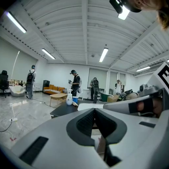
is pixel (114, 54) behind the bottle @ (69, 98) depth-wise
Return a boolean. true
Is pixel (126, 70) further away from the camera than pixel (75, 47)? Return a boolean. true
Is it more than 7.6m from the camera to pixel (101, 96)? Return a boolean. false
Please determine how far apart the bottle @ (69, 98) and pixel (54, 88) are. distance from the bottle @ (69, 98) to pixel (54, 88) is roughly 4.04m
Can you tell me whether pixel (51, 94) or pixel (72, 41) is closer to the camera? Between pixel (51, 94) and pixel (72, 41), the one more in the foreground is pixel (72, 41).
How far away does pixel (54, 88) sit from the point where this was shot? The z-distance from the camera to pixel (54, 88) is 3.83m.
